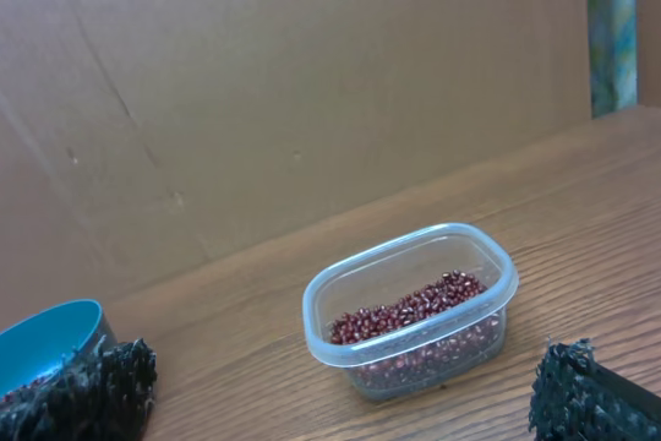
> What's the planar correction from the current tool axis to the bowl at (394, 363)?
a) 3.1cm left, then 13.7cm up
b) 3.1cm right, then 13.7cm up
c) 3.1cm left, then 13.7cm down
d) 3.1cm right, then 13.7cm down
d)
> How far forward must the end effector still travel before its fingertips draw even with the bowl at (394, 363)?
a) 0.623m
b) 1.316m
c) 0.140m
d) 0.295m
c)
